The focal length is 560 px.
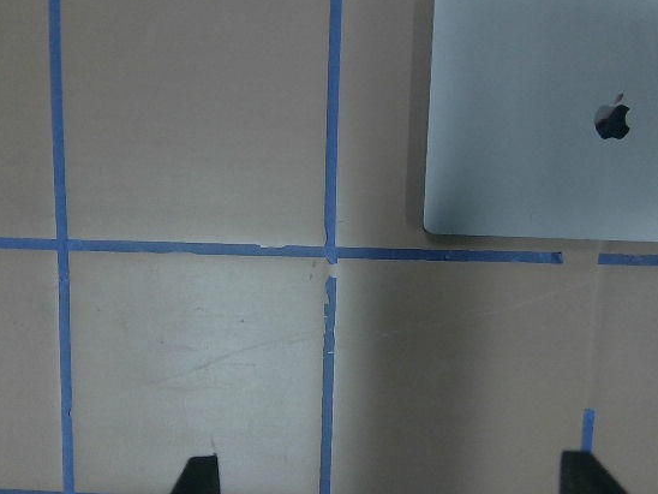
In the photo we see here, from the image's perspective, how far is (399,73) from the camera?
1.592 feet

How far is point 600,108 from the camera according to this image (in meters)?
0.472

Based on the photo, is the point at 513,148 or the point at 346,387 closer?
the point at 513,148

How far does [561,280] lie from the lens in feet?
1.623

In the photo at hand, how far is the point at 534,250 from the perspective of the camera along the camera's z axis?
1.619 ft

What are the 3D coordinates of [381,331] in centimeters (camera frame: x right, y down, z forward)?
(4.8, 7.7, 50.5)

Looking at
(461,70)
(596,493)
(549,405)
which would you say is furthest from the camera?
(549,405)

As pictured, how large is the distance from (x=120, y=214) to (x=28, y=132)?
0.350 feet

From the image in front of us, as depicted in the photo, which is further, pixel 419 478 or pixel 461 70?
pixel 419 478

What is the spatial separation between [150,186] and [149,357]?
0.156 metres

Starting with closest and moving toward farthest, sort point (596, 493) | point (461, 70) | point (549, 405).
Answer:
point (596, 493), point (461, 70), point (549, 405)

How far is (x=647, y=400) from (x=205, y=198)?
44.3cm

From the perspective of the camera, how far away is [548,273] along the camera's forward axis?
0.495 meters

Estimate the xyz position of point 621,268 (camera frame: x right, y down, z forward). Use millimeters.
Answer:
(262, 19, 492)

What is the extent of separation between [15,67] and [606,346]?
58.2cm

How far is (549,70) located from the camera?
47.1 cm

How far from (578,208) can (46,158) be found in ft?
1.540

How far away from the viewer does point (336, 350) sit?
0.508 meters

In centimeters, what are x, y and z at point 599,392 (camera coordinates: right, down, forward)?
(24.9, 13.4, 50.2)

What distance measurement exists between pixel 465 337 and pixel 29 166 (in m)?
0.419

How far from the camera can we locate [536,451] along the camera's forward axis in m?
0.509

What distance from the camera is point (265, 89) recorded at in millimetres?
491
